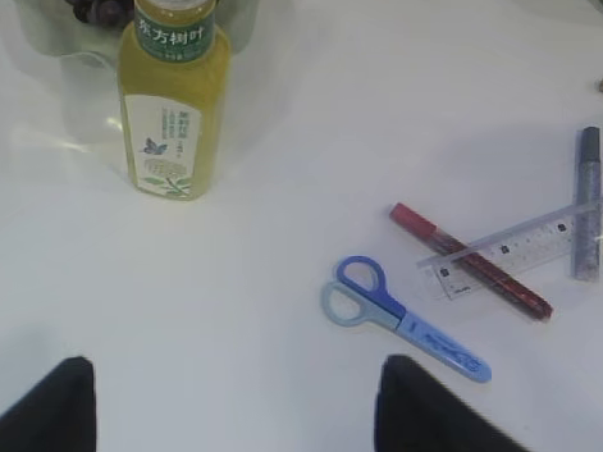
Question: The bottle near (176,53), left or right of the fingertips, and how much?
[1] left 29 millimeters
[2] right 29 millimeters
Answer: 1

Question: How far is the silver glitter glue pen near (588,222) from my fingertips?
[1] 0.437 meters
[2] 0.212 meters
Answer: 1

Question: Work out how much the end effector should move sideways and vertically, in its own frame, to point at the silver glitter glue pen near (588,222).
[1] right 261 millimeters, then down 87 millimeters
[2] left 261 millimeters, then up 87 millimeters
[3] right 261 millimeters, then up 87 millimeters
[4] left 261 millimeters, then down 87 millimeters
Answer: 1

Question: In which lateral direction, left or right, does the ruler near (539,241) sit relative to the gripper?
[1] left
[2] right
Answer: 2

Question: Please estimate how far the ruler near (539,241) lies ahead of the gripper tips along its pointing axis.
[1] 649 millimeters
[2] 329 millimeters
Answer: 2

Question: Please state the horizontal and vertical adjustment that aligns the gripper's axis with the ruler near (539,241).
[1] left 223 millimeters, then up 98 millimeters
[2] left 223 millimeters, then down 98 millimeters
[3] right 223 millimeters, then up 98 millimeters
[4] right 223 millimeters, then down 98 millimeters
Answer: 4

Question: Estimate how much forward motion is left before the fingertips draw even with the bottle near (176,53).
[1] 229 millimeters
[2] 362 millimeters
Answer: 1

